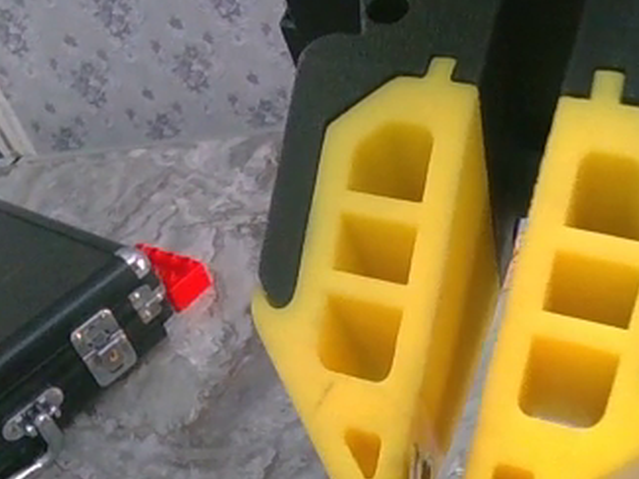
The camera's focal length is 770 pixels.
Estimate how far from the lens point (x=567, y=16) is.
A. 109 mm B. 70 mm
A
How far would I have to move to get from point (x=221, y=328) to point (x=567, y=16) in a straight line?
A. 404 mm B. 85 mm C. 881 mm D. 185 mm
A
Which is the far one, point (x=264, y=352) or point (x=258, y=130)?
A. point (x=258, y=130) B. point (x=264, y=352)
A
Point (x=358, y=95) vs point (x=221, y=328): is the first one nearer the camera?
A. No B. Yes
B
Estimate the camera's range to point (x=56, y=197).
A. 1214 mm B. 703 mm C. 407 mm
B
